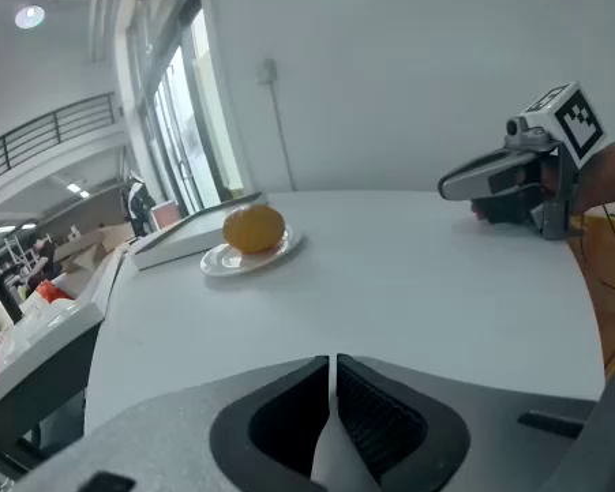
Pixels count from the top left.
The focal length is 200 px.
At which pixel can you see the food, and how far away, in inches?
column 251, row 226, 10.1 inches
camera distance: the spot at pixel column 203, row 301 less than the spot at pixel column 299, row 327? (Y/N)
N
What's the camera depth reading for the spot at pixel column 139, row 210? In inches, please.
Around 120.4 inches
